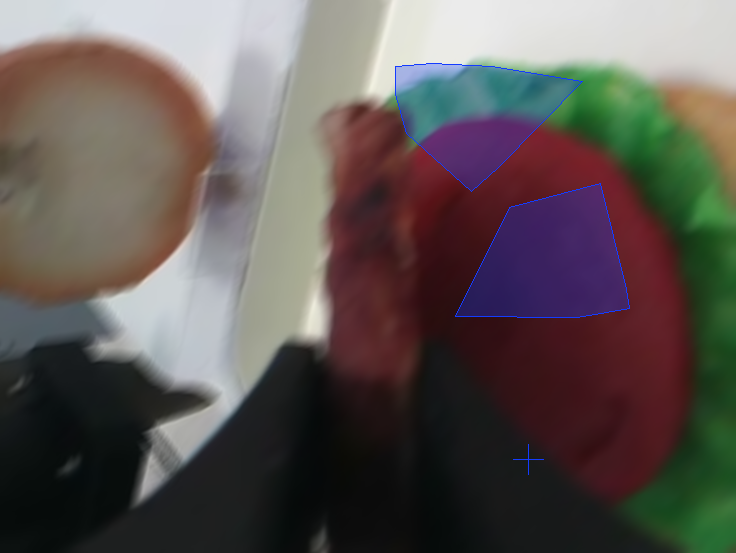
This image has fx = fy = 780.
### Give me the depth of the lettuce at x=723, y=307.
0.141 m

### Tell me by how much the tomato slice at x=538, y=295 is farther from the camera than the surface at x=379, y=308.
0.049 m

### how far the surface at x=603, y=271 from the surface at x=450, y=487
0.077 m

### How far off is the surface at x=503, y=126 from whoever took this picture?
0.156 m

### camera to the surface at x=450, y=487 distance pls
0.082 m

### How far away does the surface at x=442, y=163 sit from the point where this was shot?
0.169 m

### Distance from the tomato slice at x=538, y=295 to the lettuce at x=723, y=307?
0.033 m

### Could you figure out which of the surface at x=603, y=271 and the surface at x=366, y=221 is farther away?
The surface at x=603, y=271

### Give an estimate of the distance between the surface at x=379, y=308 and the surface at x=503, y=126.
0.065 m

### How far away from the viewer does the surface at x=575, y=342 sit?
0.153 m

